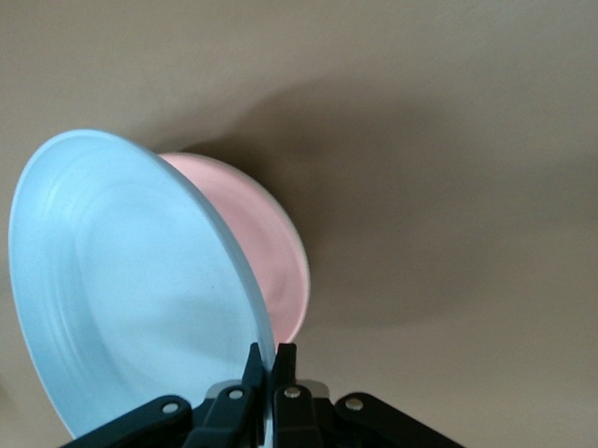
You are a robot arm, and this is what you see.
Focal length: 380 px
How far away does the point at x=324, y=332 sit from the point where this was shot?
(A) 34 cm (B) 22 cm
A
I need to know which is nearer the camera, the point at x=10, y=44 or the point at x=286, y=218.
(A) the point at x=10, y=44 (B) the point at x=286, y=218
B
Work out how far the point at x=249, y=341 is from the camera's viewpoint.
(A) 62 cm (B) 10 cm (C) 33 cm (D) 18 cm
D
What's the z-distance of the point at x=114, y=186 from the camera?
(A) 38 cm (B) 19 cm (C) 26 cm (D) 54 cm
B
